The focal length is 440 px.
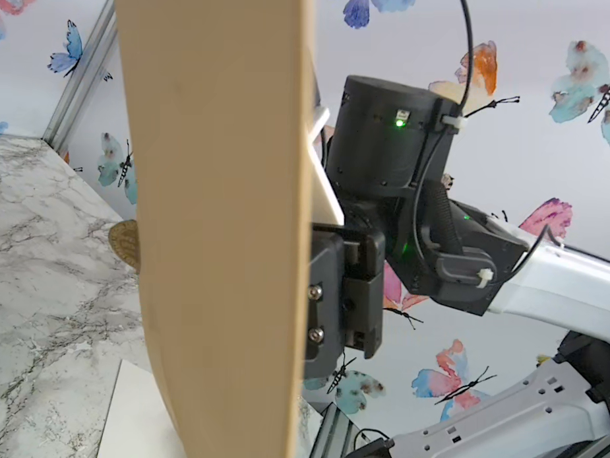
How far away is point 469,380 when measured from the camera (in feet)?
2.51

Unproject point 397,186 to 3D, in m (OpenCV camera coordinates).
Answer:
(0.050, -0.021, 0.261)

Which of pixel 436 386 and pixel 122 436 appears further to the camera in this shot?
pixel 436 386

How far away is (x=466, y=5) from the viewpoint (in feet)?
2.28

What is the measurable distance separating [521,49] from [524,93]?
0.187 feet

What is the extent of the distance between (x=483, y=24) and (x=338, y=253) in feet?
2.05

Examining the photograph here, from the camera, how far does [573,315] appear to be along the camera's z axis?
359 millimetres

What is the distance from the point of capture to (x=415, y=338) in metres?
0.78

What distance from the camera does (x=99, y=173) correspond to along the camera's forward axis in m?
0.89

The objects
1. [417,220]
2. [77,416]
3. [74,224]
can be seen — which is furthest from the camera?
[74,224]

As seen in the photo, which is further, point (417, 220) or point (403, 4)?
point (403, 4)

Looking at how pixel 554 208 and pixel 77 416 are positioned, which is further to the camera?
pixel 554 208

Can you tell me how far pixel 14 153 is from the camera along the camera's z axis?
71.5cm

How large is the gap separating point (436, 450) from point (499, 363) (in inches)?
14.24

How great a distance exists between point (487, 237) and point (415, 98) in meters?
0.12

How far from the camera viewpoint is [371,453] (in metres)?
0.47

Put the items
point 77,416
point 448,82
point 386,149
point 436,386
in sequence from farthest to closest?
point 436,386 > point 448,82 > point 77,416 > point 386,149

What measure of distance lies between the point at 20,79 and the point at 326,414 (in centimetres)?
76.7

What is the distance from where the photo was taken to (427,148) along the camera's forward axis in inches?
10.26

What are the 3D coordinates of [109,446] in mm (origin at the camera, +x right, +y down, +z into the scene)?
(-201, 210, 421)

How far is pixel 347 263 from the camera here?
214 mm

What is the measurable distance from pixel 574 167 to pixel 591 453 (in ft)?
1.28

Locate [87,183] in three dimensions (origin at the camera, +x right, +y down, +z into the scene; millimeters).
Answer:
(-416, -80, 810)
